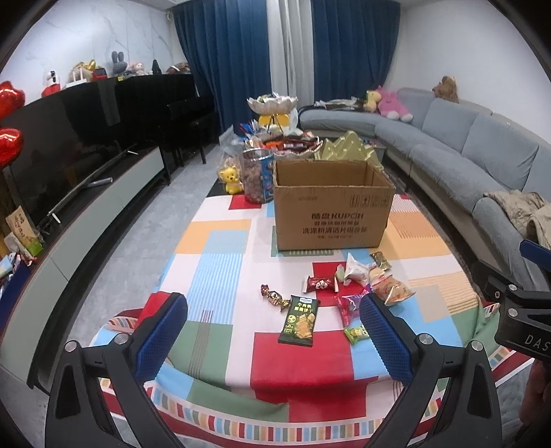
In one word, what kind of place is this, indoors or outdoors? Indoors
Find the distance between the point at pixel column 299, row 321 and the camera. A rough figure will do. Spell it out. three hundred fourteen millimetres
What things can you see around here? I can see a cardboard box, several small packets, a yellow toy, a colourful mat, a grey sofa, blue curtains and black gripper parts.
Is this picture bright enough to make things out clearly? Yes, the scene is brightly lit and most things can be made out clearly.
In terms of distance to the camera, which is greater: the point at column 238, row 391 or the point at column 239, row 212? the point at column 239, row 212
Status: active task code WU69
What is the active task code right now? The active task code is WU69.
